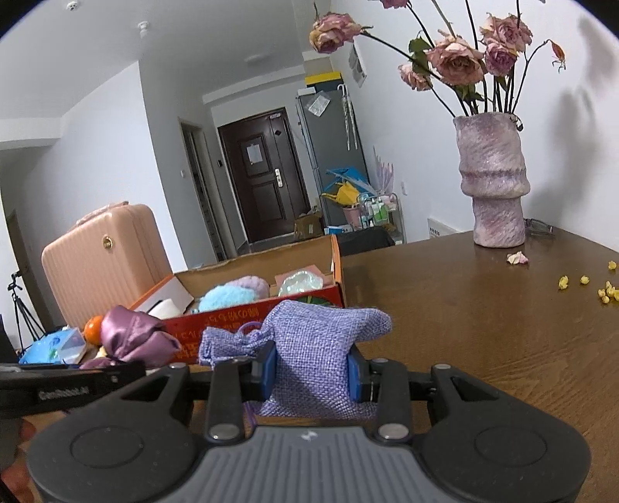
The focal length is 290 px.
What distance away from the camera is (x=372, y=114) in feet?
6.250

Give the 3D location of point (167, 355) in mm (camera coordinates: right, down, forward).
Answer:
(-118, 63, 211)

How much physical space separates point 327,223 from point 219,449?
3.149m

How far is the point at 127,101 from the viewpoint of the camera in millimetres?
2081

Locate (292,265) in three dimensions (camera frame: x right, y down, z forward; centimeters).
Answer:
(-3.3, -2.5, 51.4)

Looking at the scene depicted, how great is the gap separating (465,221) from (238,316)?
39.97 inches

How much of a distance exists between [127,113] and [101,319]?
283.8 centimetres

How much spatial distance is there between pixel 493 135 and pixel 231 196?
4588 mm

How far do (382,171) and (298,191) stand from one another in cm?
265.1

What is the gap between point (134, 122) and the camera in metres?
2.174

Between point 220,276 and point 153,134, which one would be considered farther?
point 153,134

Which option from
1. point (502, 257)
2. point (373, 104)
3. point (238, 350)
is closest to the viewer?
point (238, 350)

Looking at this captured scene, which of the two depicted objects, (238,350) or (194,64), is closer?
(238,350)

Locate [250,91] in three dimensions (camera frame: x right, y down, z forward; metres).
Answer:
(-0.977, -3.042, 3.886)

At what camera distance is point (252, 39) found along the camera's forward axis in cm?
236.8

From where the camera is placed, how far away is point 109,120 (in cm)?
213.6

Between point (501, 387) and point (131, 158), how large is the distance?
10.417 ft

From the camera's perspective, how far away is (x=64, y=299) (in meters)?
0.492

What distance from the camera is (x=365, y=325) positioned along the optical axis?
137 millimetres

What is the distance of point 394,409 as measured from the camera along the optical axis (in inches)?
2.58

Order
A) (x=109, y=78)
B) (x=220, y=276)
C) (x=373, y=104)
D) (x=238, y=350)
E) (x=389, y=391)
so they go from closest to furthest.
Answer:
(x=389, y=391) < (x=238, y=350) < (x=220, y=276) < (x=373, y=104) < (x=109, y=78)

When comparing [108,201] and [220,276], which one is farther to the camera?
[108,201]

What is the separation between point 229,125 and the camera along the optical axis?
13.748 feet
